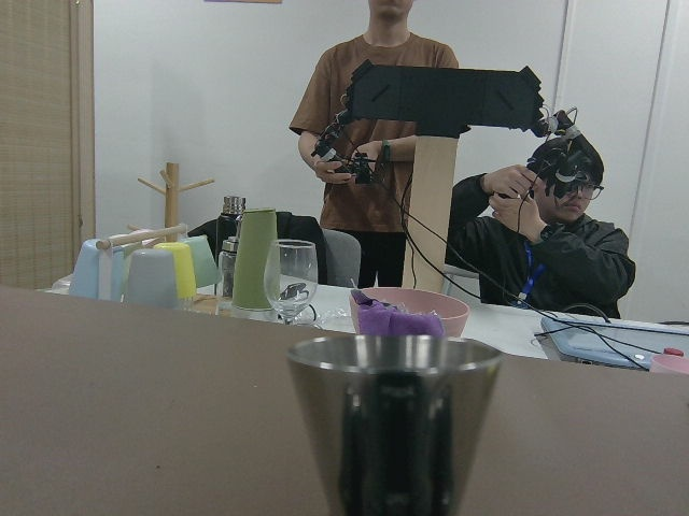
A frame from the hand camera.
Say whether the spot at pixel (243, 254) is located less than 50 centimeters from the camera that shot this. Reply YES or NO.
NO
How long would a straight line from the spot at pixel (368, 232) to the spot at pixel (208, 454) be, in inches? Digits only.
51.6
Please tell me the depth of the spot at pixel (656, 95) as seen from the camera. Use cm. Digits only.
226.8
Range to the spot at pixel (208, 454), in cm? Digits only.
33.5
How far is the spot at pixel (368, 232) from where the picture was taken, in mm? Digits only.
1615
